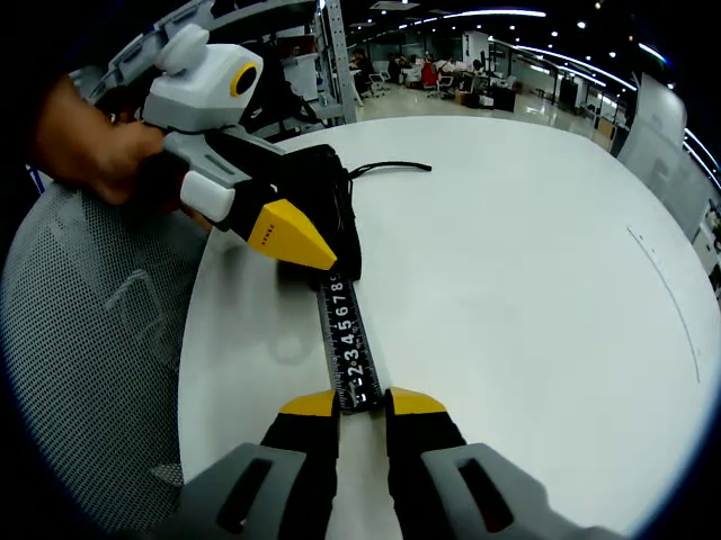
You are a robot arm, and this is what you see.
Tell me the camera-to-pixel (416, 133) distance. ~36.4 cm.
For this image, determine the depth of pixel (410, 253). ~18.8 cm.
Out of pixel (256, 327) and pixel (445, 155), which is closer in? Pixel (256, 327).
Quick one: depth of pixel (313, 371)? ~13.8 cm.
